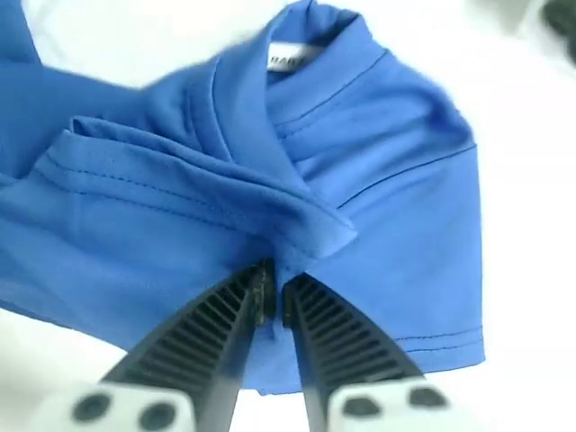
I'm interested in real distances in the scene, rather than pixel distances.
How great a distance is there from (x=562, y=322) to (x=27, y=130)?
0.784 feet

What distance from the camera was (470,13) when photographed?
0.506 feet

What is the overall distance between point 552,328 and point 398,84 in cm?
13.9

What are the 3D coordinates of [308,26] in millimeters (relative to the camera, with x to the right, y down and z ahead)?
(4, -68, 146)

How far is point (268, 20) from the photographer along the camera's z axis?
15.0 centimetres

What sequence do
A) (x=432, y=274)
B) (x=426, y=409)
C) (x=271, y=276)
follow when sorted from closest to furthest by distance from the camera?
(x=426, y=409), (x=271, y=276), (x=432, y=274)

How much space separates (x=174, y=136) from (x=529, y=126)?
5.51 inches

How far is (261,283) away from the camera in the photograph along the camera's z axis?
12.3cm

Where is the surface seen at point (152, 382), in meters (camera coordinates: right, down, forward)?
(-0.029, 0.034, 0.083)

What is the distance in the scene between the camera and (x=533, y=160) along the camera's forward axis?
17.0 centimetres

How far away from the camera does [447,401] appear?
74mm

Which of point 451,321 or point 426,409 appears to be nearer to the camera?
point 426,409

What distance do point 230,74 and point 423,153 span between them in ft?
0.248

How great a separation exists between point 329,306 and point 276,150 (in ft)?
0.179

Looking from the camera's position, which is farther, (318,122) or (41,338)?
(41,338)

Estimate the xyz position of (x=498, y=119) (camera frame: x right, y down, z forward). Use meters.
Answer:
(0.081, -0.039, 0.165)

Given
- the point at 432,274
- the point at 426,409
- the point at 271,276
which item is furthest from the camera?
the point at 432,274

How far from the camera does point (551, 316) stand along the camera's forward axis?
18.9cm

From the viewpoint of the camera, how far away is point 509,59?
0.159m

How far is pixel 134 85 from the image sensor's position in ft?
0.502

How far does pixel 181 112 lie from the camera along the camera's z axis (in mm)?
136

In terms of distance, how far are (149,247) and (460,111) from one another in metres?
0.130

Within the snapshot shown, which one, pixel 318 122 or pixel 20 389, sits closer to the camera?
pixel 318 122
